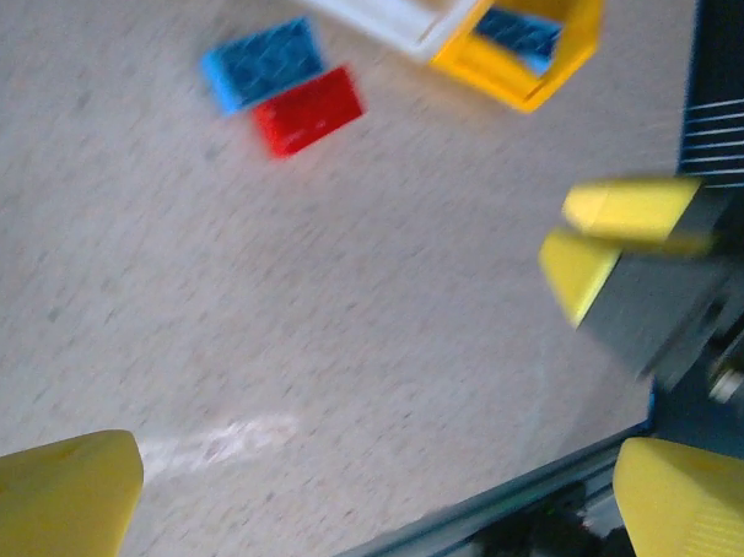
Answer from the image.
How far are the tips of the gripper jaws from the blue lego brick at pixel (253, 68)? No need to be exact. Answer in a sentence.
The blue lego brick at pixel (253, 68) lies roughly 23 centimetres from the fingertips.

